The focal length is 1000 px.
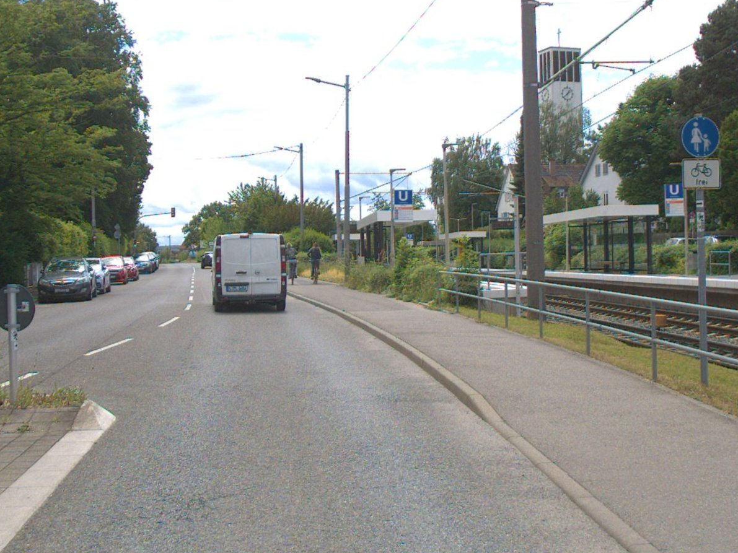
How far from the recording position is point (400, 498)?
20.5ft

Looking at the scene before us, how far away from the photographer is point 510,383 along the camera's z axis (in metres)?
10.7

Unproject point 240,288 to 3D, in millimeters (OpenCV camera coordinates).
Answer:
(-3185, 273, 24761)

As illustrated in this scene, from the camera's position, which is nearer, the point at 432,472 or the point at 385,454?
the point at 432,472

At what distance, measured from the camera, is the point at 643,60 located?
72.5 feet

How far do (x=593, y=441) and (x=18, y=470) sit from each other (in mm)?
4318

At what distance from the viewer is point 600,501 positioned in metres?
6.18

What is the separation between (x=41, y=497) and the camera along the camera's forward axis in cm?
610

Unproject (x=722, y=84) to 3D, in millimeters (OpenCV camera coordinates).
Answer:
(22698, -11788, 64976)

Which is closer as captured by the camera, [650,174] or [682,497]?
[682,497]

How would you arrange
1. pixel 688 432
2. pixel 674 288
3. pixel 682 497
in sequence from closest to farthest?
pixel 682 497 < pixel 688 432 < pixel 674 288

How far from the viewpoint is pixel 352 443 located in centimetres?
795

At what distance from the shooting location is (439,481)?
6745 mm

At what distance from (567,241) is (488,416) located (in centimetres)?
4791

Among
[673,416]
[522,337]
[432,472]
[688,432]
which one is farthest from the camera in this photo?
[522,337]

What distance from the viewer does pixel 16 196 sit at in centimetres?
4049

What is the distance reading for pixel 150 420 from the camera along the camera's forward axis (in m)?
8.93

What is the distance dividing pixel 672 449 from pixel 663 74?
73.5 metres

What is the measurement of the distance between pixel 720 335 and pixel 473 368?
44.1ft

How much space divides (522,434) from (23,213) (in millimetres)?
37250

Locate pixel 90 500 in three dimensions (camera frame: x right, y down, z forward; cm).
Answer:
(-170, 130, 609)

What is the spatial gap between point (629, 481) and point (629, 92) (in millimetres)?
71954

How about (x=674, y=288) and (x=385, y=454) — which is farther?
(x=674, y=288)
